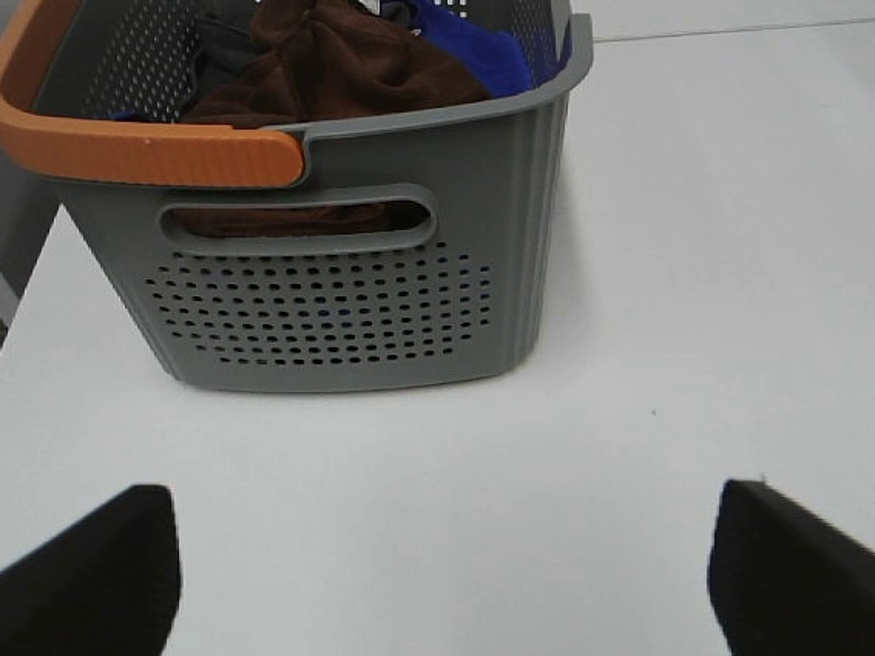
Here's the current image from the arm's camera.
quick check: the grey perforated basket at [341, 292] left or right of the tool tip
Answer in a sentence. The lateral correction needed for the grey perforated basket at [341, 292] is to the left.
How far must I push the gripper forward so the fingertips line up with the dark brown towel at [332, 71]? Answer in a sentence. The gripper's remaining advance to be level with the dark brown towel at [332, 71] is 35.2 cm.
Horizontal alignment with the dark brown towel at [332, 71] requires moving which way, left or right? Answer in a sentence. Measured against the claw, the dark brown towel at [332, 71] lies left.
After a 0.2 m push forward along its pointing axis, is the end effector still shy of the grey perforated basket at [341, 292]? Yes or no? yes
